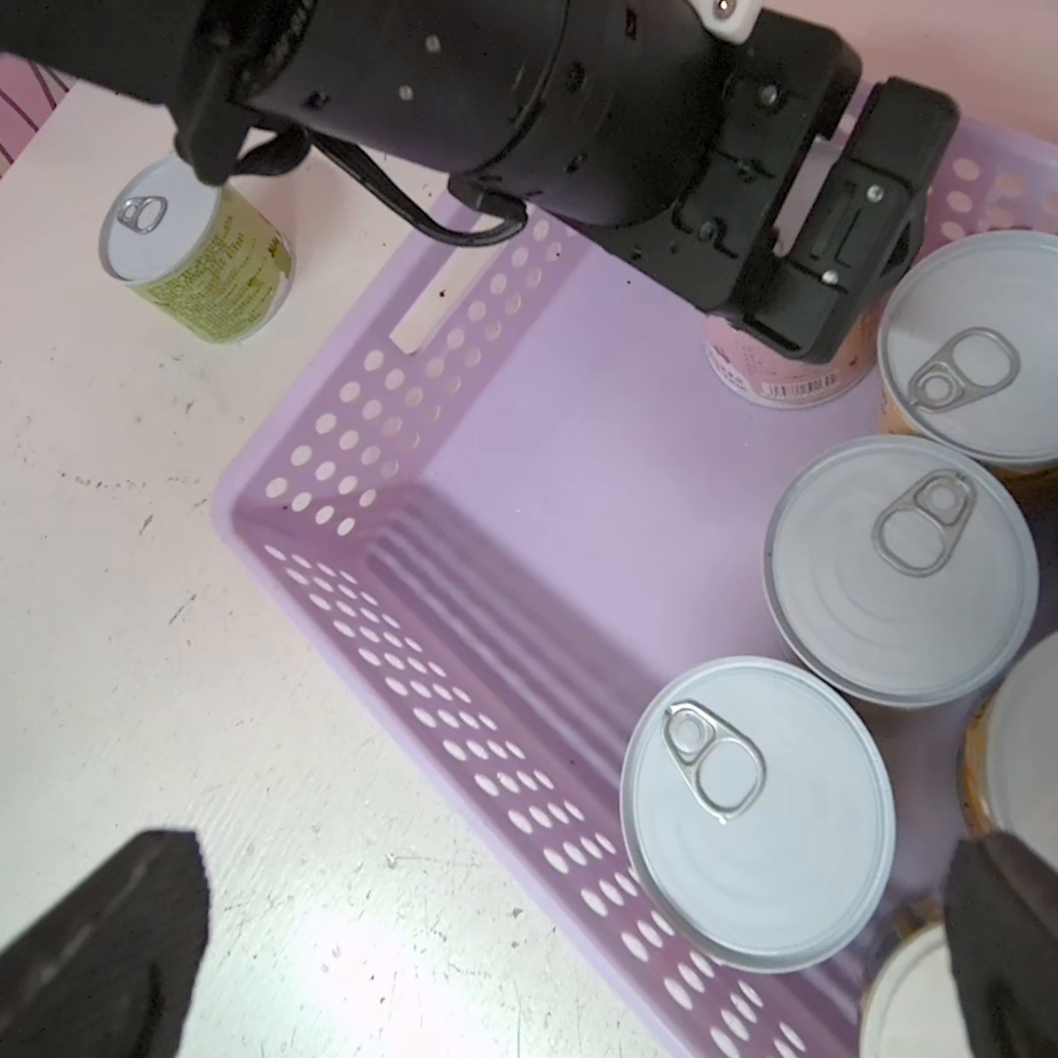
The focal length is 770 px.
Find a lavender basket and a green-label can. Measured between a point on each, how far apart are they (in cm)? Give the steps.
Lavender basket: pixel (499, 496), depth ≈ 35.0 cm
Green-label can: pixel (194, 249), depth ≈ 38.8 cm
Difference in the image plane ≈ 19.4 cm
Depth difference = 38.8 − 35.0 = 3.8 cm
Total distance = √(difference in the image plane² + depth difference²) = √(19.4² + 3.8²) = 19.8 cm
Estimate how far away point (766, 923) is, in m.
0.21
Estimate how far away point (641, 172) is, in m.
0.20
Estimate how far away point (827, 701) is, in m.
0.22
